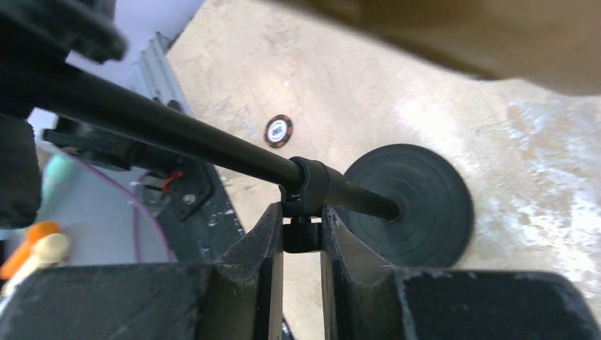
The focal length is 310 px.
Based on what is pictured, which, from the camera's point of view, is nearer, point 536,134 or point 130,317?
point 130,317

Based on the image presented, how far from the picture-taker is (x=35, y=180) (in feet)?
0.19

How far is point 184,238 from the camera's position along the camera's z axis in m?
0.40

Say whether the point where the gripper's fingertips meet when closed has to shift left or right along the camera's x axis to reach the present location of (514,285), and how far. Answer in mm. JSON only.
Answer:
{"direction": "right", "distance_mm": 24}

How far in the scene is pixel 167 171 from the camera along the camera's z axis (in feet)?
1.38

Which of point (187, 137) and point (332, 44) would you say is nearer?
point (187, 137)

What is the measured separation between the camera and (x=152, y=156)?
0.38 m

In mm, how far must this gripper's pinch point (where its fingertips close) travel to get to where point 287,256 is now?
171

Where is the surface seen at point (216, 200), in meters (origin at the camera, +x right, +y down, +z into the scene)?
(-0.112, 0.033, 0.383)

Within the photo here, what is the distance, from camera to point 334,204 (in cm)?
15.6

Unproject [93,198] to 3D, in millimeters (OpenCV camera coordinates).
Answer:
(-395, 45, 566)

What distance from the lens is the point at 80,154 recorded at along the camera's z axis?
326 millimetres

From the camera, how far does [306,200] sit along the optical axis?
130 mm

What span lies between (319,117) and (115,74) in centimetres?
49.2

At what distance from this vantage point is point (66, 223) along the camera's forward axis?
604 mm

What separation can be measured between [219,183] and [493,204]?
0.971 ft

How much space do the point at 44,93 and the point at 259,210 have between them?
28.8cm

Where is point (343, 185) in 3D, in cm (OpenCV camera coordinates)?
(1.9, 0.6, 15.6)

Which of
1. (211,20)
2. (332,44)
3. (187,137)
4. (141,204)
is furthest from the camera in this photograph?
(211,20)

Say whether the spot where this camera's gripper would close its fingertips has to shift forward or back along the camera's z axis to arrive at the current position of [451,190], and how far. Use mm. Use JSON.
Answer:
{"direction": "forward", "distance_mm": 82}

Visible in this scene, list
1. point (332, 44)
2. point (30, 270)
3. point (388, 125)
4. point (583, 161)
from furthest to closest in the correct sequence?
point (30, 270)
point (332, 44)
point (388, 125)
point (583, 161)

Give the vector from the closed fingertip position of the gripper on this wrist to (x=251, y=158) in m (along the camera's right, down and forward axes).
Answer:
(-0.017, -0.032, -0.043)

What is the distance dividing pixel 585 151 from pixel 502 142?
0.155 feet

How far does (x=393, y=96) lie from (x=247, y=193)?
192mm

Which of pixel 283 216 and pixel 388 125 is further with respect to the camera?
pixel 388 125

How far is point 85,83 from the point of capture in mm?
67

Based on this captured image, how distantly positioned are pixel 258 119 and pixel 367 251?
0.31 meters
